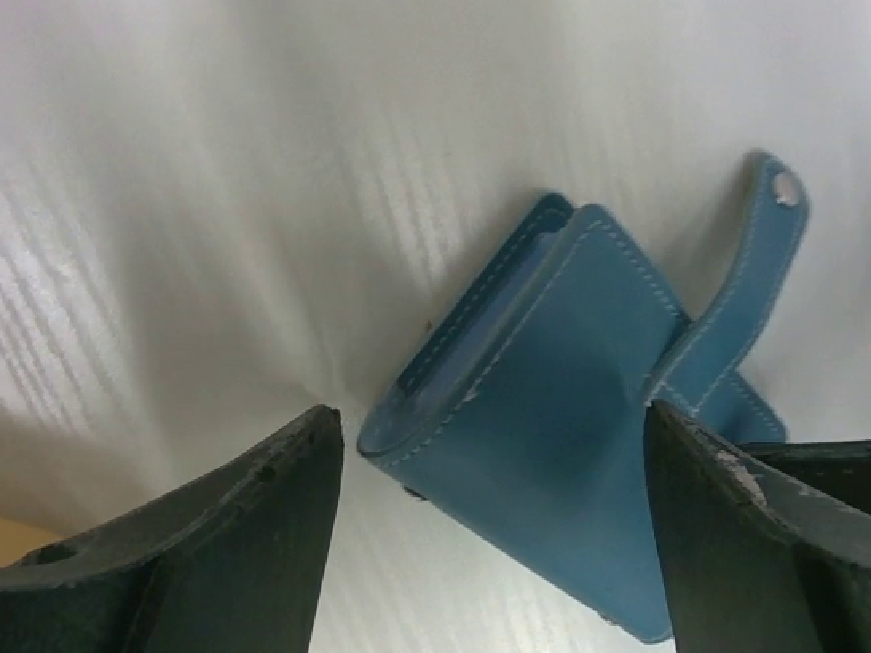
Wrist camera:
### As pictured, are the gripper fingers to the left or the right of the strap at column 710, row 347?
left

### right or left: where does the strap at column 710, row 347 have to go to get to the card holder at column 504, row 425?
left

